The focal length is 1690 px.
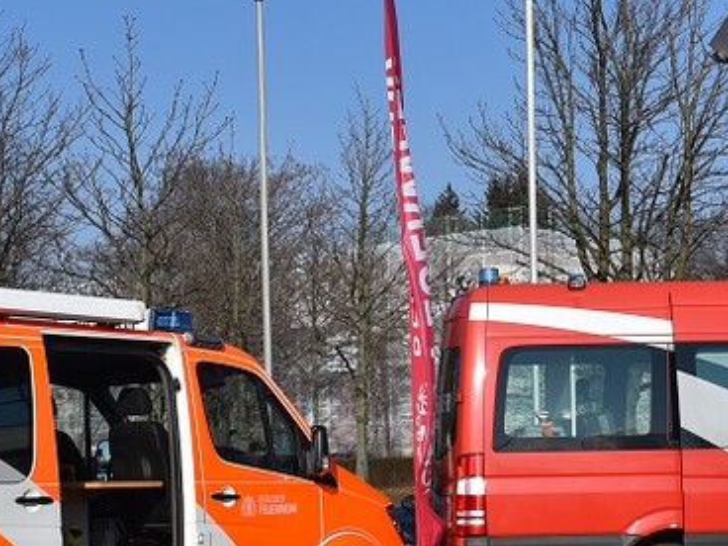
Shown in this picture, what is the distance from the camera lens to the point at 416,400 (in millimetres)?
11079

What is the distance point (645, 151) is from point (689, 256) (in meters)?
1.70

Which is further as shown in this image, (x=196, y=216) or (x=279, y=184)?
(x=279, y=184)

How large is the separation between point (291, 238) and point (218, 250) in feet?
14.0

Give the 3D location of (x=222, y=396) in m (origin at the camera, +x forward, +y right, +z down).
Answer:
(10.89, -0.90, 0.79)

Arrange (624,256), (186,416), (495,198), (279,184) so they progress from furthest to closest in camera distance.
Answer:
1. (279,184)
2. (495,198)
3. (624,256)
4. (186,416)

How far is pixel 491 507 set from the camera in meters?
11.5

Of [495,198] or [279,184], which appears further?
[279,184]

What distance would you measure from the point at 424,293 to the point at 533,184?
36.9 ft

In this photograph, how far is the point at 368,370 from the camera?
131 feet

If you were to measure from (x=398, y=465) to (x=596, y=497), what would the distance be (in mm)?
27143

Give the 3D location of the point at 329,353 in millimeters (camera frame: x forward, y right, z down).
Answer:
(41367, -833, 1959)

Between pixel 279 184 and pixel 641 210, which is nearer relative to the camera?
pixel 641 210

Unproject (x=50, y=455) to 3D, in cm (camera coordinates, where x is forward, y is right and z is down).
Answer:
(953, -174, 102)

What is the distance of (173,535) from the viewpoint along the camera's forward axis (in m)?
10.5

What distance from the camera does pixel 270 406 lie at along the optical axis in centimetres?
1128

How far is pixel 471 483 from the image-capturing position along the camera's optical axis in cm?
1152

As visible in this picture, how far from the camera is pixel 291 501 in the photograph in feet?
36.4

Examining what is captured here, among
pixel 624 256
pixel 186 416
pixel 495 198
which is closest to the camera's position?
pixel 186 416

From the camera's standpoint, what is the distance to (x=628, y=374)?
11.8 metres

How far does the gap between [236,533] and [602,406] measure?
2.76 m

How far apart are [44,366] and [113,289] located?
18.1m

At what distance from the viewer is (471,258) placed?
4210 cm
